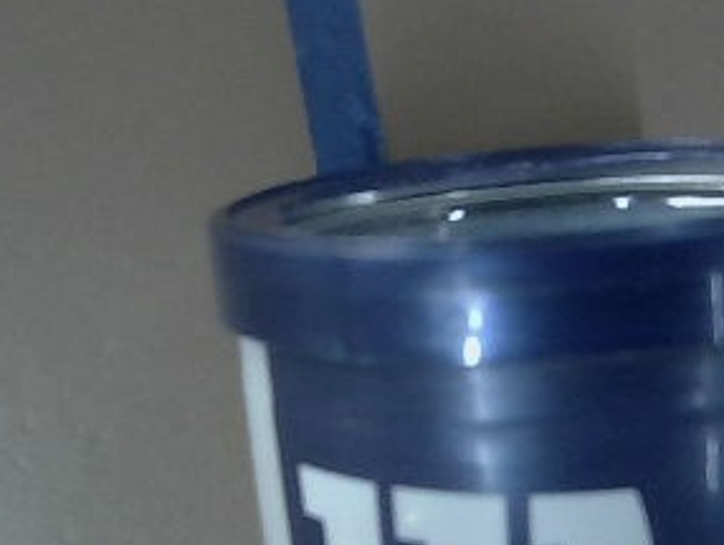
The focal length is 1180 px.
Under 200 mm from the camera, the spot at pixel [540, 176]? -> yes
Looking at this photo, is the spot at pixel [398, 72] farther from the camera than the spot at pixel [469, 457]? -> yes
The spot at pixel [449, 313] closer than the spot at pixel [707, 138]? -> yes
Estimate the camera's range to the spot at pixel [84, 206]. [mm] -> 175
Estimate the distance between the camera and the spot at pixel [163, 122]. [mm] -> 173
I'd like to know the distance between the spot at pixel [469, 457] and the spot at pixel [163, 122]. [mm] -> 85
